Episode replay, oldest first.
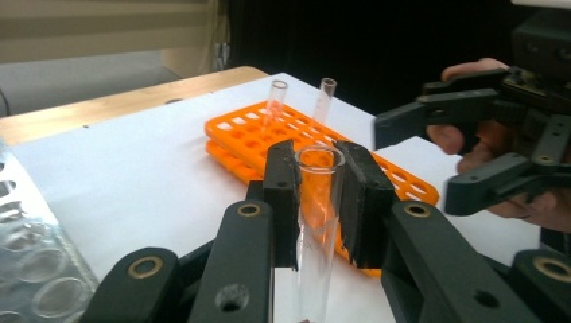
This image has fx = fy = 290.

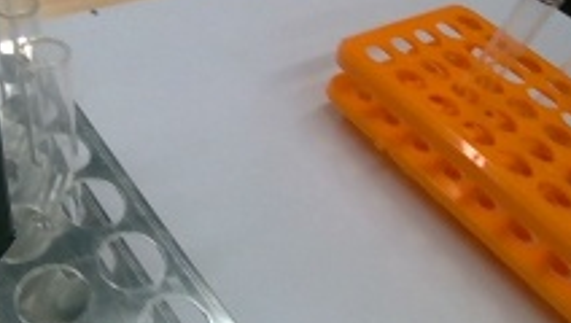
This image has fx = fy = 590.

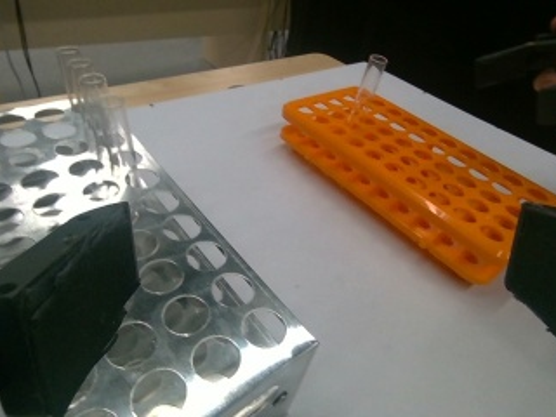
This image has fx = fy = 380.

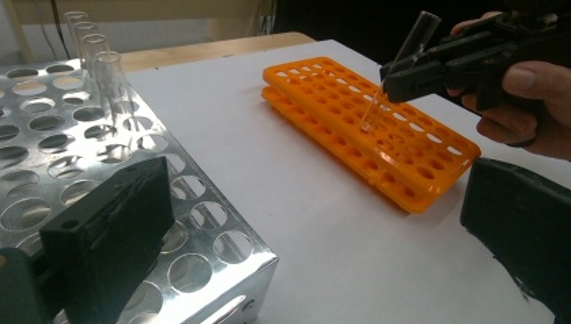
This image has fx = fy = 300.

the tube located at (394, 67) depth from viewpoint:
23.3 centimeters
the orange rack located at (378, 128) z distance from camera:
31.6 centimeters
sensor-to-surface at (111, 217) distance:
6.3 centimeters
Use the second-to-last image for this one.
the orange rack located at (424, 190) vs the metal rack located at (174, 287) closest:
the metal rack
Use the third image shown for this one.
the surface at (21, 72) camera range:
141.0 centimeters
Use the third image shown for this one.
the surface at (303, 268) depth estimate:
28.4 centimeters
